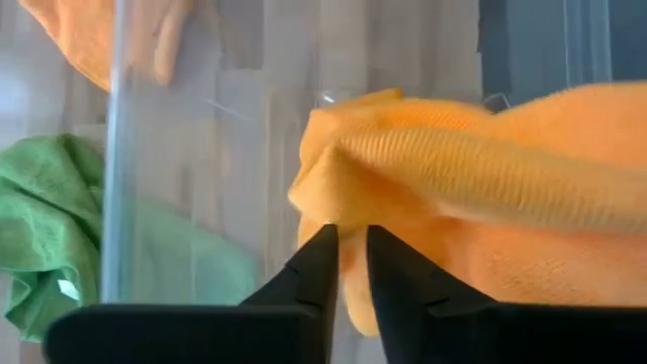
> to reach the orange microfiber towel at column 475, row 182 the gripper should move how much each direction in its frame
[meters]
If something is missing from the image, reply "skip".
0.035 m to the right, 0.022 m up and 0.003 m back, gripper frame.
